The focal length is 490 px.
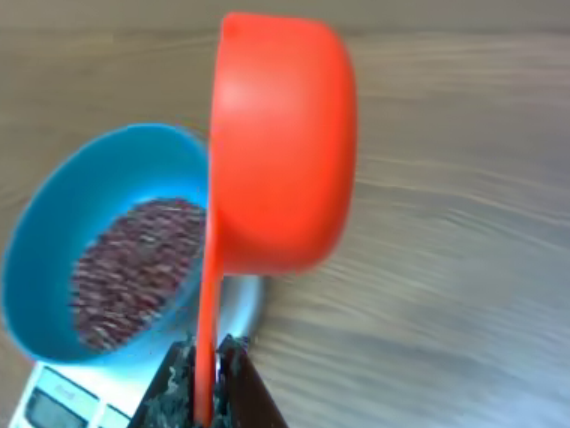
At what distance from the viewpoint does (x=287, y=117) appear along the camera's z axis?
0.087 meters

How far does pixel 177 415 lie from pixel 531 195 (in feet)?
1.035

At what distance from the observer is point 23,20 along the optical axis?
69.9 centimetres

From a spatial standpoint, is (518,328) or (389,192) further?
(389,192)

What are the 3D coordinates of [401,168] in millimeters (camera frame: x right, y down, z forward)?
(83, -33, 369)

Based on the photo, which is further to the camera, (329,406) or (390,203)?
(390,203)

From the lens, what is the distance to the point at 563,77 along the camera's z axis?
1.188 feet

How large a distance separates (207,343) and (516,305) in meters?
0.264

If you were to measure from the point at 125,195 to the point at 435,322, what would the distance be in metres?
0.237

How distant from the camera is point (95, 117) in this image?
0.537 m

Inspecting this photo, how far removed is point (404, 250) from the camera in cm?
33.9

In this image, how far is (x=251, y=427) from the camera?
63mm

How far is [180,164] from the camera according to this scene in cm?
34.4

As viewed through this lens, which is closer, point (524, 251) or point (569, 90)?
point (524, 251)

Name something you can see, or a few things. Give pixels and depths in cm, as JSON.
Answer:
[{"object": "scoop", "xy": [284, 147], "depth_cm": 8.7}]

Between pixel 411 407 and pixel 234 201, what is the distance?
9.69 inches

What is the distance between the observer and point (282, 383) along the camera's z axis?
32.1 centimetres

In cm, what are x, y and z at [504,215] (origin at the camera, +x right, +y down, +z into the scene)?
(13.7, 0.0, 32.9)
